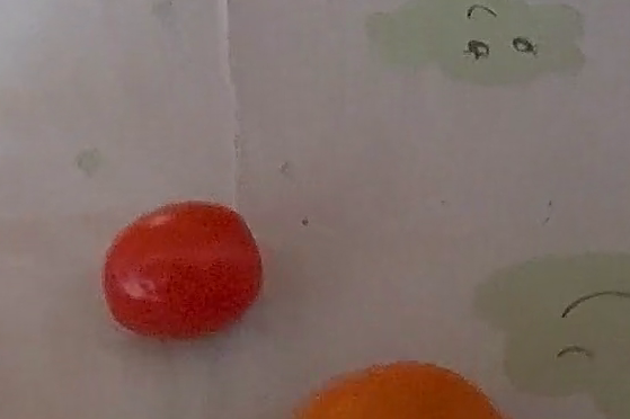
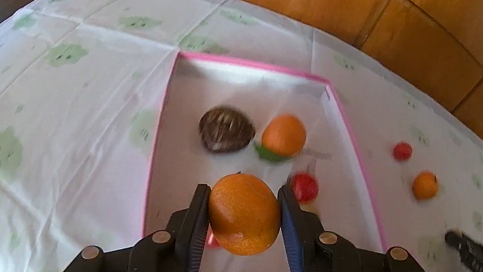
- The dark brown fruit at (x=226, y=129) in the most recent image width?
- 47 mm
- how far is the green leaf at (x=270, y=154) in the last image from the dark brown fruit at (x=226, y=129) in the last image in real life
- 45 mm
